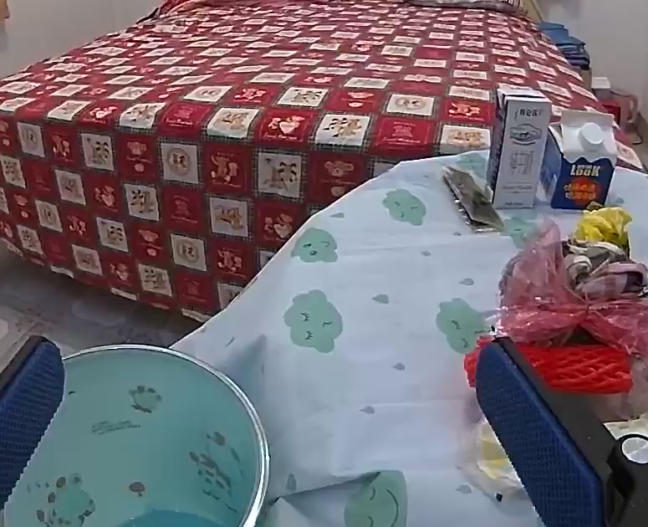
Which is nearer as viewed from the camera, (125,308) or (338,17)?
(125,308)

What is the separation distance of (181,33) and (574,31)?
2005 millimetres

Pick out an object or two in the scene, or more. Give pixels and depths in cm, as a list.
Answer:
- pale-green round plastic bin [134, 494]: 47.2 cm

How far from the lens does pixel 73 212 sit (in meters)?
1.061

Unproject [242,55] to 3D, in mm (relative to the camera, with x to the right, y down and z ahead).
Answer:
(-205, -531, 1236)

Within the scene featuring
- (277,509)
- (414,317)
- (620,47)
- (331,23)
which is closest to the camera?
(277,509)

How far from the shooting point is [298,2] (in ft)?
6.894

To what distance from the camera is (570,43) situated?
203.3 centimetres

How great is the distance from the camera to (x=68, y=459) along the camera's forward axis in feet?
1.340

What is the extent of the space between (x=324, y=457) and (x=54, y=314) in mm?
1241

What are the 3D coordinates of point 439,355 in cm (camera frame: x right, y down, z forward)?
(8.8, 7.1, 38.5)

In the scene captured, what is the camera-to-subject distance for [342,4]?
82.10 inches

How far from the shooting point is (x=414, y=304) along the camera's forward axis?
434 mm

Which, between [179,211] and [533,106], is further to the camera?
[179,211]

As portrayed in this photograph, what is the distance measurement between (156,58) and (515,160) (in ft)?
3.610

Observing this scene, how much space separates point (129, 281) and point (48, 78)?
2.002ft

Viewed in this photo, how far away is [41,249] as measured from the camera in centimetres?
117.2

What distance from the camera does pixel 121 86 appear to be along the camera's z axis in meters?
1.054
